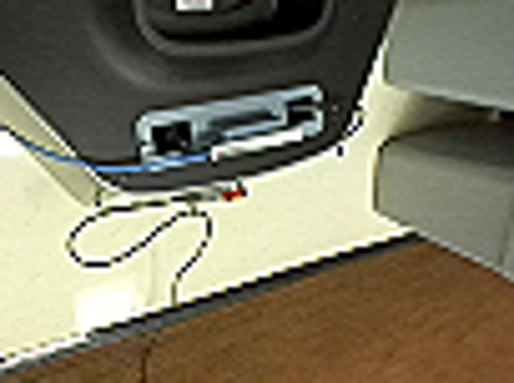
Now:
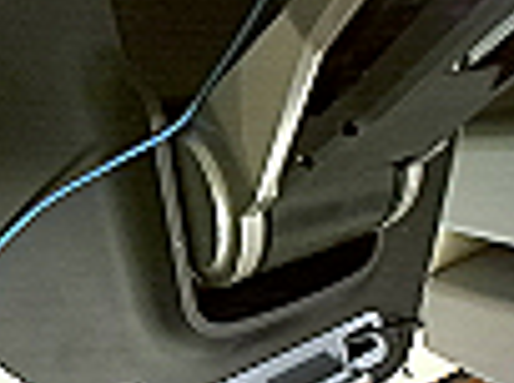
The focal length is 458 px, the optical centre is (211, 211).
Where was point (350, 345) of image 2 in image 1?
[289, 111]
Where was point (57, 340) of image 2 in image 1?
[18, 23]
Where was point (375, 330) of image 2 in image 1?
[315, 103]
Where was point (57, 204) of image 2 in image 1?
out of view
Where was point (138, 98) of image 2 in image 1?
out of view
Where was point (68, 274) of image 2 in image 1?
out of view
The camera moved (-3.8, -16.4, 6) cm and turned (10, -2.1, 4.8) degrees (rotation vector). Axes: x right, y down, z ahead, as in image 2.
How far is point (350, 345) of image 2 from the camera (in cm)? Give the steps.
In image 1: (289, 111)
Lens distortion: small
Without the rotation = (289, 111) rotated by (-10, 2.1, -4.8) degrees = (299, 185)
Parallax in y = 185 - 345 = -160 px
Pixels from centre = 185 - 211 = -26 px
Depth = (focal length * move down - pixels from centre * move ahead) / parallax = (458 * (-16.4) - (-26) * 6) / (-160) = (-7511.2 - (-156)) / (-160) = -7355.2 / (-160) = 46.0 cm
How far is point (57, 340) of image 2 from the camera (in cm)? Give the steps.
In image 1: (18, 23)
Lens distortion: small
Without the rotation = (18, 23) rotated by (-10, 2.1, -4.8) degrees = (36, 128)
Parallax in y = 128 - 340 = -212 px
Pixels from centre = 128 - 211 = -83 px
Depth = (focal length * move down - pixels from centre * move ahead) / parallax = (458 * (-16.4) - (-83) * 6) / (-212) = (-7511.2 - (-498)) / (-212) = -7013.2 / (-212) = 33.1 cm
